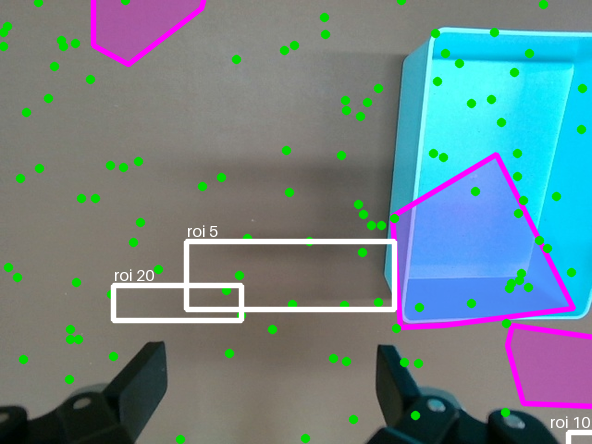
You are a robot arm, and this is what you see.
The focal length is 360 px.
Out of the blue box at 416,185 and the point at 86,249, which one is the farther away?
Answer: Looks like the point at 86,249.
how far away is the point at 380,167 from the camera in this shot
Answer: I'd say 47.3 centimeters.
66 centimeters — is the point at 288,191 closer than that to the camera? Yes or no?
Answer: yes
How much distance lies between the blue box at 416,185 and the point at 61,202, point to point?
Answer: ~43.9 centimeters
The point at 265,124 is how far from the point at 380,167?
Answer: Approximately 15.9 centimeters.
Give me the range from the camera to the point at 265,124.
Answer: I'd say 44.8 centimeters.
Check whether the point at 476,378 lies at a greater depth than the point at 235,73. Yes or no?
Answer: yes
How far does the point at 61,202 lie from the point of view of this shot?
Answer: 45.7 centimeters.
